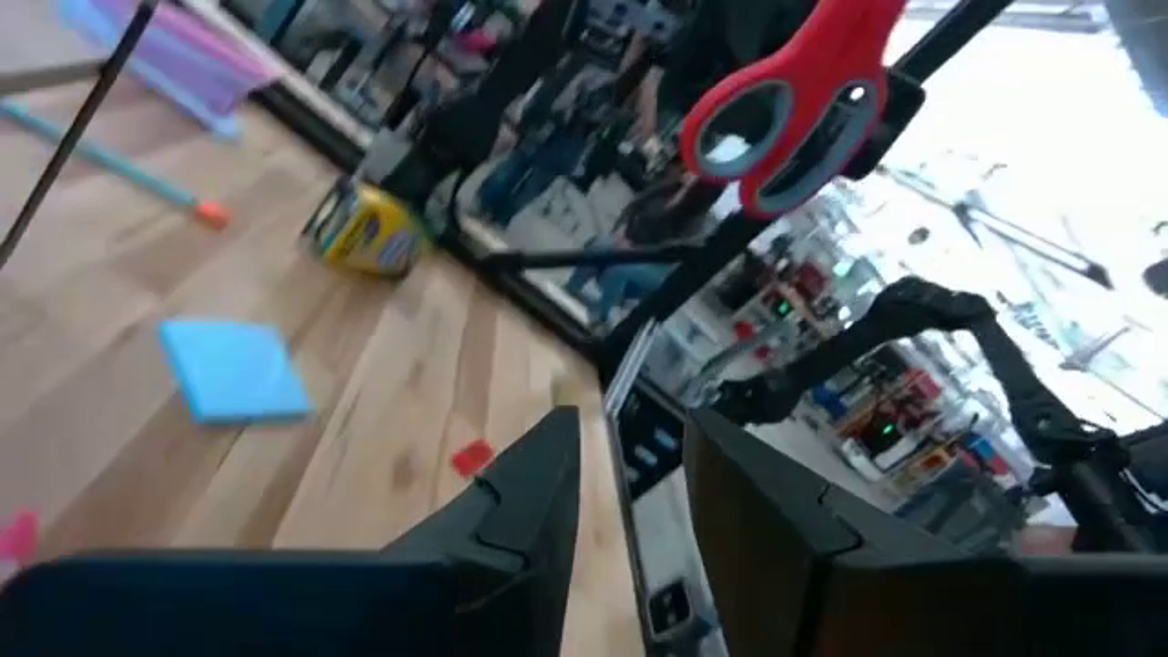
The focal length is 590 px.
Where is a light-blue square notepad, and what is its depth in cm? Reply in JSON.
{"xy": [234, 367], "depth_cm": 38.2}
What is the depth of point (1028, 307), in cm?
383.8
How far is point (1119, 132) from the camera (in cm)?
307.0
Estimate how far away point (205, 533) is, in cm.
30.0
